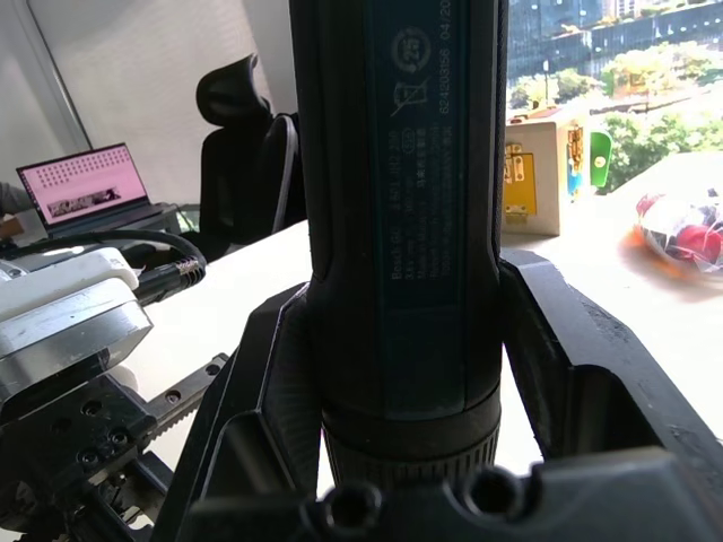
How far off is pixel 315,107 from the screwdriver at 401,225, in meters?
0.022 meters
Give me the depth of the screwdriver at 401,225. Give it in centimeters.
It's roughly 6.8 centimeters from the lens.
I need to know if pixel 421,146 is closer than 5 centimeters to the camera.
No
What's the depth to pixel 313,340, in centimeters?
It's roughly 8.3 centimeters from the lens.
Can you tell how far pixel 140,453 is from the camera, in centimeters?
Estimated at 15.3 centimeters.
